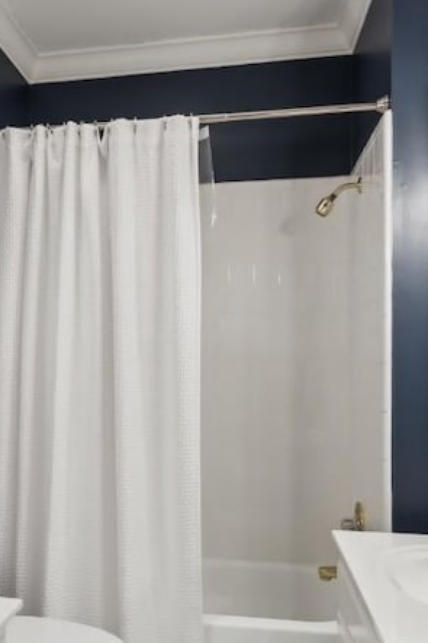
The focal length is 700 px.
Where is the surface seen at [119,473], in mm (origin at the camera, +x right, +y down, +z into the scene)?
(-314, 501, 2292)

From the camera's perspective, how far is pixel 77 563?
2.32 meters

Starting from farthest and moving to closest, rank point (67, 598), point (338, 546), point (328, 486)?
point (328, 486), point (67, 598), point (338, 546)

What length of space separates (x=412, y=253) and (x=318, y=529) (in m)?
1.42

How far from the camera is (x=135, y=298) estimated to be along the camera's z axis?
2.34 meters

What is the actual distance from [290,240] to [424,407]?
1.19 m

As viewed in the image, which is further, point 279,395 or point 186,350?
point 279,395

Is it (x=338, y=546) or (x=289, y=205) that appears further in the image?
(x=289, y=205)

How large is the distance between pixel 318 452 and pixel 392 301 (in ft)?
3.66

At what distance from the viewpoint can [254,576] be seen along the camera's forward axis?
3.13 meters

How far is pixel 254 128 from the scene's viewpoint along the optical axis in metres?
3.17

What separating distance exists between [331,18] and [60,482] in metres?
2.10

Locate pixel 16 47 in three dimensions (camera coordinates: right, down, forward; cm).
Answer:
(-83, -115, 286)

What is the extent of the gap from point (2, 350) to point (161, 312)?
0.56m

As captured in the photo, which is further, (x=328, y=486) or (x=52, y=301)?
(x=328, y=486)

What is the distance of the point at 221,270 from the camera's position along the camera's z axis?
3222 millimetres

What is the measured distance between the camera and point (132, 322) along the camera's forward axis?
7.65 ft

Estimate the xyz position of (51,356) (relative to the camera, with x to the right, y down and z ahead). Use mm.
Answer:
(-560, 120, 2362)

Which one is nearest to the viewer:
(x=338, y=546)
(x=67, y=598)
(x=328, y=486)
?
(x=338, y=546)

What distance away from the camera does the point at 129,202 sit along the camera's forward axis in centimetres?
235

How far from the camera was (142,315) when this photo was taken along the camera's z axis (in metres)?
2.38

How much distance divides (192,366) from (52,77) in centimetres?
164

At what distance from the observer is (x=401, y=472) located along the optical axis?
220cm
